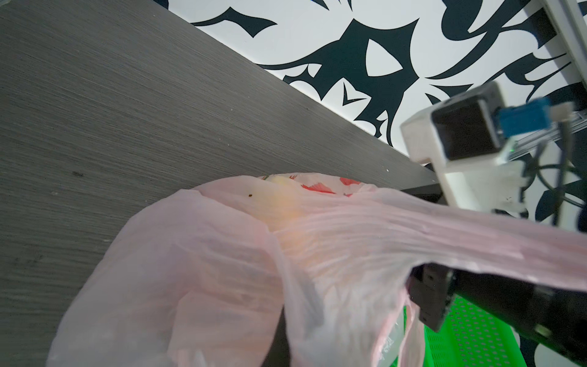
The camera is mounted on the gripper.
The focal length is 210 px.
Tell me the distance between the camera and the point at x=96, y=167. 23 centimeters.
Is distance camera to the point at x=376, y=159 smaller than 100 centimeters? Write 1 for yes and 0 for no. 1
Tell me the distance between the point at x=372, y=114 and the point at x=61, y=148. 63 centimeters.
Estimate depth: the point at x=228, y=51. 43 centimeters.
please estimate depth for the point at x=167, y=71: 33 centimeters.
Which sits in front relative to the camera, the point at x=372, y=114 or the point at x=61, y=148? The point at x=61, y=148.
